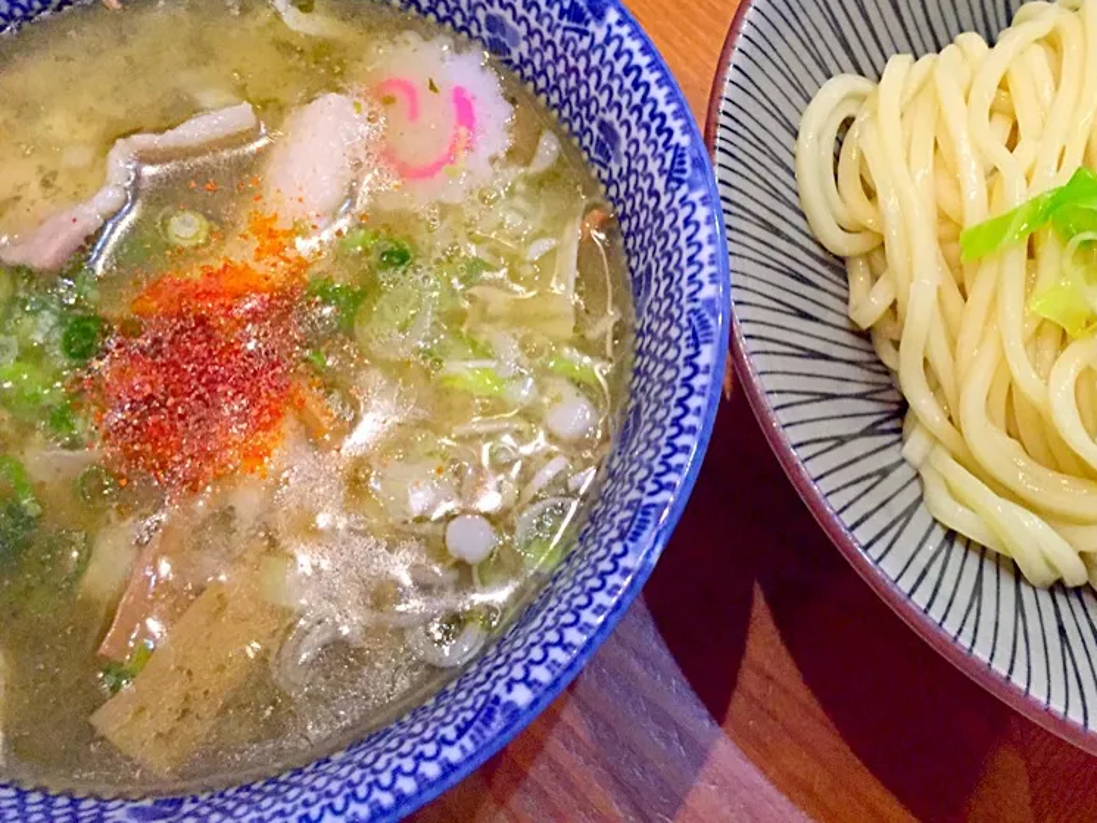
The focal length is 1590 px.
Say which is more distant from the camera: the red chili powder or the spot at pixel column 954, row 198. Reply in plain English.
Answer: Out of the red chili powder and the spot at pixel column 954, row 198, the one further from the camera is the spot at pixel column 954, row 198.
Between the spot at pixel column 813, row 264 and the red chili powder @ column 203, row 368, what's the distance? Reply in plain English.
Answer: The actual distance between the spot at pixel column 813, row 264 and the red chili powder @ column 203, row 368 is close to 5.1 inches.
Determine the distance from the spot at pixel column 65, row 430 to the spot at pixel column 265, row 217. Reply in plain English.
Answer: The 3D distance between the spot at pixel column 65, row 430 and the spot at pixel column 265, row 217 comes to 2.1 inches.
